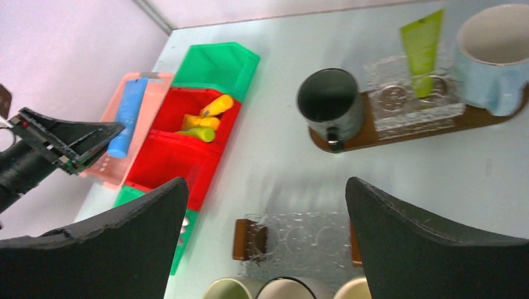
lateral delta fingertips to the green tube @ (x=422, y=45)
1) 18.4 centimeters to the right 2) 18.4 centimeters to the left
1) 18.4 centimeters to the right
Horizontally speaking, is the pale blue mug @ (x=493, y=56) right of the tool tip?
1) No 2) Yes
2) Yes
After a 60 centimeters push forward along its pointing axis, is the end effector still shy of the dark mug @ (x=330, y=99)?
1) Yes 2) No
2) No
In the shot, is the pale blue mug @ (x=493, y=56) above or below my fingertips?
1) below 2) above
2) above
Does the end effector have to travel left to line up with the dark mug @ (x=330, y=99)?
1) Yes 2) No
2) No
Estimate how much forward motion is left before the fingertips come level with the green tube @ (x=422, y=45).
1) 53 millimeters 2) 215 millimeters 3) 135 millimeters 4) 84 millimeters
2) 215 millimeters
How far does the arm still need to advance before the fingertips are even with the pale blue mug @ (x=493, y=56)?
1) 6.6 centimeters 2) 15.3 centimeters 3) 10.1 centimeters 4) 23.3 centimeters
4) 23.3 centimeters
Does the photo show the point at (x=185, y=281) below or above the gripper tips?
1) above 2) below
2) below
